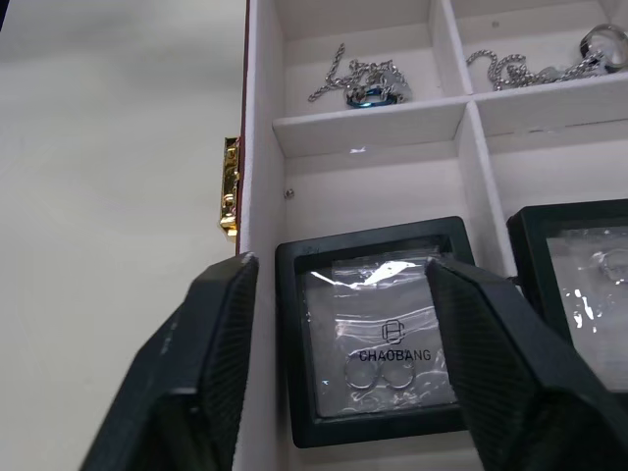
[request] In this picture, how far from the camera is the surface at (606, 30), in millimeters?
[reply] about 180 millimeters
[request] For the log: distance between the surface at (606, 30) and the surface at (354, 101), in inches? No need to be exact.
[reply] about 5 inches
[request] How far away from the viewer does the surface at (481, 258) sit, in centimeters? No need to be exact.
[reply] about 15 centimeters
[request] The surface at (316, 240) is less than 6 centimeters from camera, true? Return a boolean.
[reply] false
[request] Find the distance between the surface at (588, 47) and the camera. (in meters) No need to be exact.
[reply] about 0.18 meters
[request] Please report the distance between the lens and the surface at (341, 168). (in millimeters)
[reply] about 179 millimeters
